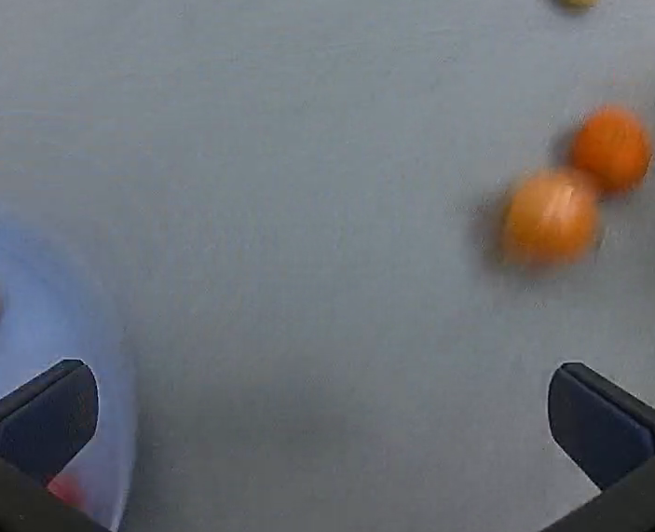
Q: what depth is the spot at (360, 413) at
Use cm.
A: About 25.6 centimetres.
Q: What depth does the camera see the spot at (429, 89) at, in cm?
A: About 31.5 centimetres.
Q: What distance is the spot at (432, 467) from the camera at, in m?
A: About 0.246 metres.
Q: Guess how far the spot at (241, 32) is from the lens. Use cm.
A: About 33.3 centimetres.
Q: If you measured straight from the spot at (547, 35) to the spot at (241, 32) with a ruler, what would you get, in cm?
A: About 15.6 centimetres.
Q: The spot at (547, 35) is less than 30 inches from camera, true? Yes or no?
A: Yes.
